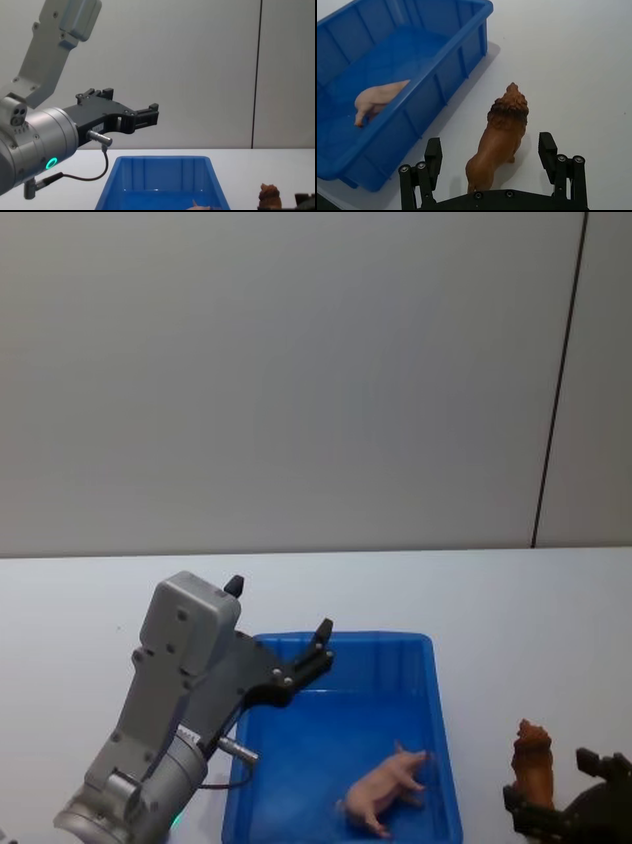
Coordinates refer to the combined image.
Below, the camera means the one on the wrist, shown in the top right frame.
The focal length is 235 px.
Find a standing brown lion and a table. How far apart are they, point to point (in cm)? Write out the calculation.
Standing brown lion: at (502, 124), depth ≈ 18.4 cm
Table: at (602, 58), depth ≈ 30.8 cm
Difference in the image plane ≈ 15.7 cm
Depth difference = 30.8 − 18.4 = 12.4 cm
Total distance = √(difference in the image plane² + depth difference²) = √(15.7² + 12.4²) = 20.0 cm
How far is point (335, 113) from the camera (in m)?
0.270
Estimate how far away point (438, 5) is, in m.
0.317
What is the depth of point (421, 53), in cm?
33.2
